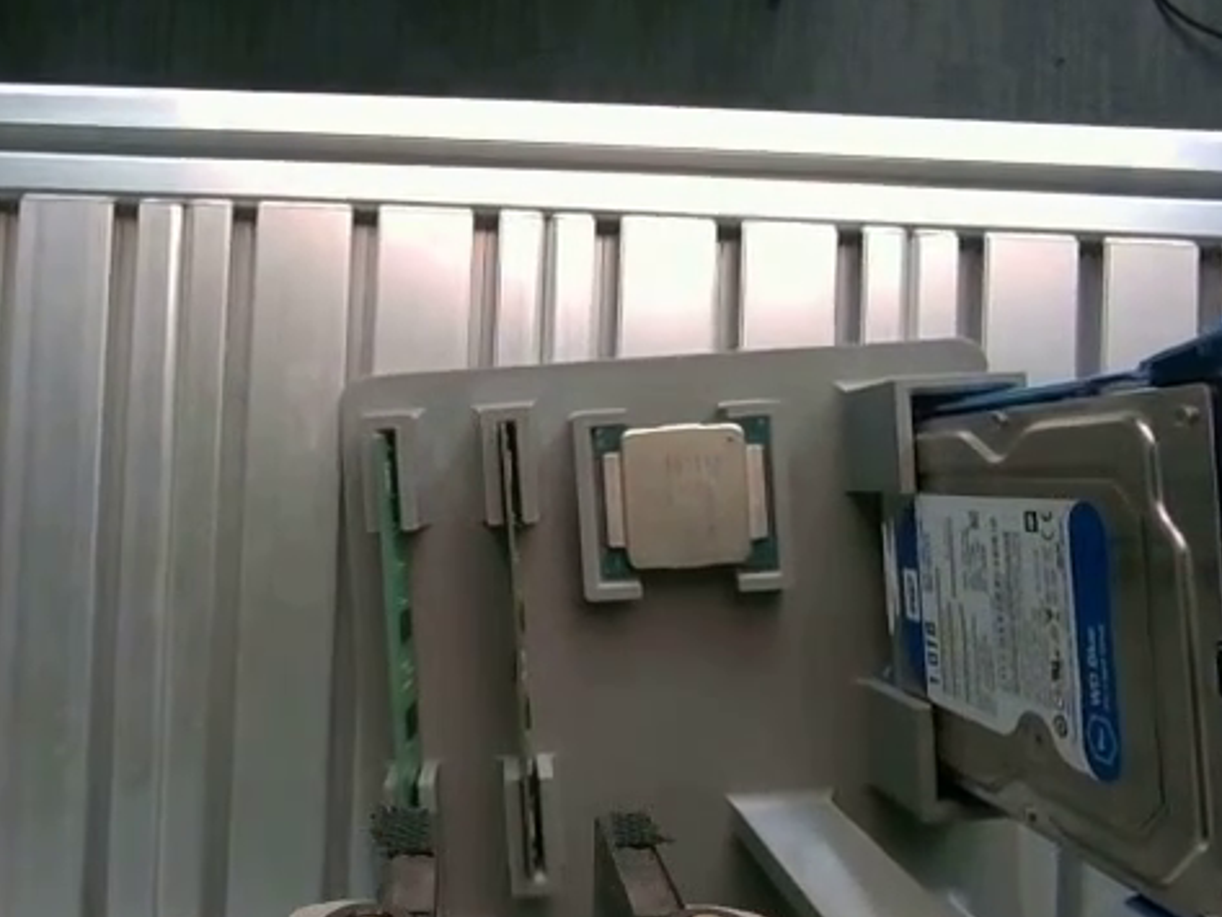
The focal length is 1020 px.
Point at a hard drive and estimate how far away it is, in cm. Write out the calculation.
Position in the image: (1099, 644)
Endpoints: (1080, 396), (1117, 877)
Size in pixels = sqrt((1117 - 1080)**2 + (877 - 396)**2) = 482 px
Real size ~ 10.1 cm
Distance from the camera = focal length * real size / size in pixels = 1020 * 10.1 / 482 = 21.4 cm
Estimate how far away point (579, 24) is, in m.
1.228
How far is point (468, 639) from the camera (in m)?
0.323
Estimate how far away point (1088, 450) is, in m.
0.209
